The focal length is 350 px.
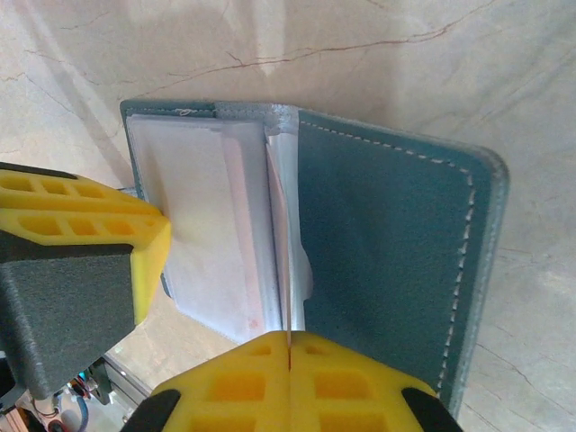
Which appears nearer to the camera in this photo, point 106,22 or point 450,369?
point 450,369

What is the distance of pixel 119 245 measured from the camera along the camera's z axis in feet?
0.37

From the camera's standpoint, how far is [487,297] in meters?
0.10

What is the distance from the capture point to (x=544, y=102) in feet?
0.24

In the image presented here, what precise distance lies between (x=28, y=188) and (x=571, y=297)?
0.543ft

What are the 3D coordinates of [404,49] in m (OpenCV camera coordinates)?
(0.029, -0.040, 0.084)

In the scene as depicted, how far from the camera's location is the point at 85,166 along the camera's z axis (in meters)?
0.20

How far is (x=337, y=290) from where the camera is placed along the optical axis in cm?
11.6

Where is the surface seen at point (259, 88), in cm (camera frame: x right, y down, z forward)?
(-0.8, -4.1, 11.2)

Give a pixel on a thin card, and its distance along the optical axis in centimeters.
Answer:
[289, 306], 12.7 centimeters

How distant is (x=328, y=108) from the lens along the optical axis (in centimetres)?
10.1

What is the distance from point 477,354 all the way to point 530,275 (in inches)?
1.23

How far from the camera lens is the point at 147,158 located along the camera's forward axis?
139mm

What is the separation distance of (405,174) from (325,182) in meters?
0.02

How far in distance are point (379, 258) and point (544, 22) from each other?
65mm

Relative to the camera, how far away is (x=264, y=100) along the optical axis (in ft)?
0.37

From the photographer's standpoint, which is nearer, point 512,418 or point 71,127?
point 512,418
